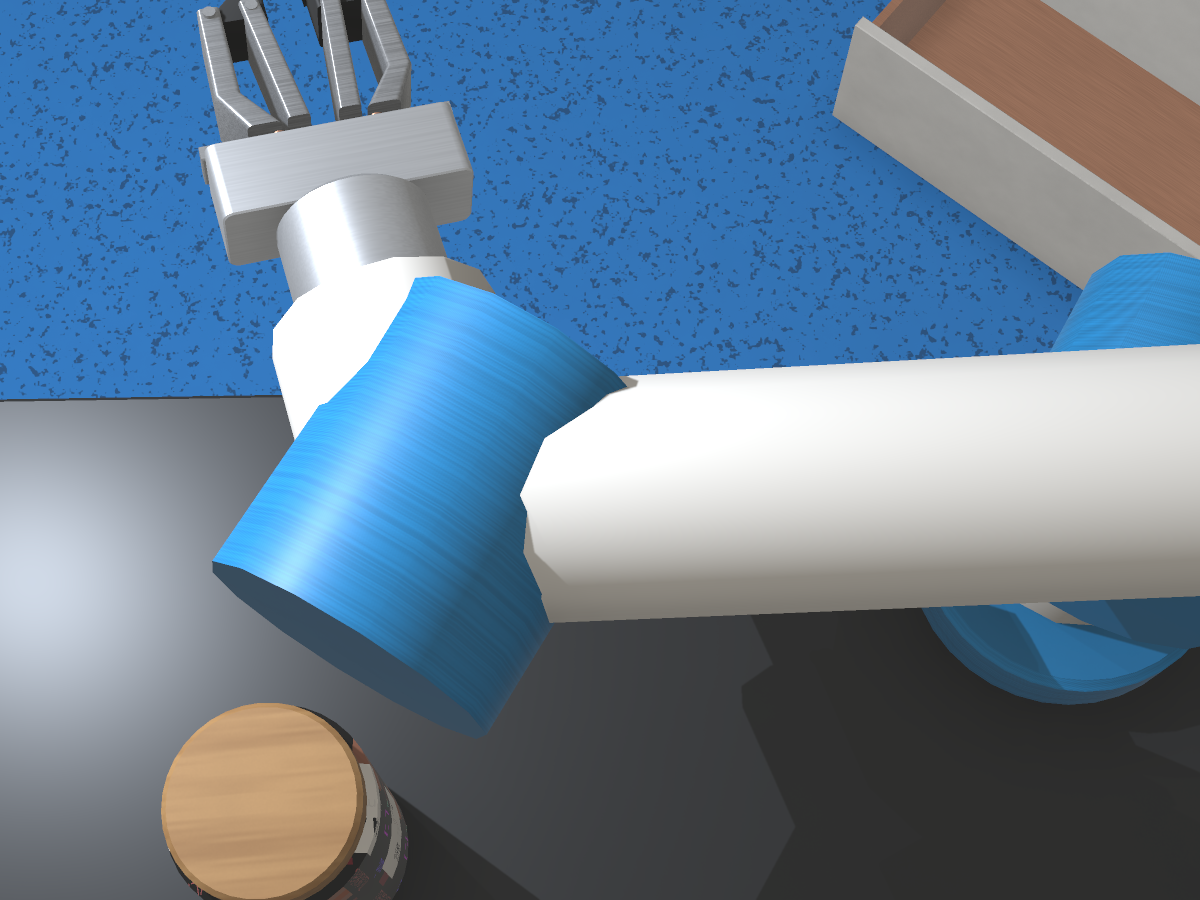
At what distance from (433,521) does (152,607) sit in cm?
31.5

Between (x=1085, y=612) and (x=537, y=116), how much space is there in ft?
3.75

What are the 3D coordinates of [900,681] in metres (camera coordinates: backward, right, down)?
(-0.770, 0.130, 0.100)

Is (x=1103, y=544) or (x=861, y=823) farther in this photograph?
(x=861, y=823)

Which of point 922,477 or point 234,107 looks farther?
point 234,107

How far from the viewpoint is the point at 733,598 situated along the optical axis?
1.728 feet

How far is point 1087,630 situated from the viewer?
74.2 centimetres

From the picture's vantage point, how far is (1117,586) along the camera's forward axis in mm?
517

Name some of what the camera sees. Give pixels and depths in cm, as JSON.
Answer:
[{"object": "jar", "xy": [281, 811], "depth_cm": 61.0}]

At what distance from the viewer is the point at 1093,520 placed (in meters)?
0.50

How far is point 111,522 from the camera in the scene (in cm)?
79.2

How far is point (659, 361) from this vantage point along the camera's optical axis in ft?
5.36

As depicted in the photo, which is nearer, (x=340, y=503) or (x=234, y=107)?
(x=340, y=503)

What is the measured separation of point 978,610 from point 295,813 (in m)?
0.30

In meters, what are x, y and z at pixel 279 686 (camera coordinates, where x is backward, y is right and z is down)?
(-0.767, -0.138, 0.102)

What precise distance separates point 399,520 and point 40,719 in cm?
32.9

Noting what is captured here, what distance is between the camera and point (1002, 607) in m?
0.74

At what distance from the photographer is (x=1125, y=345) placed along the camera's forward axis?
62.2 centimetres
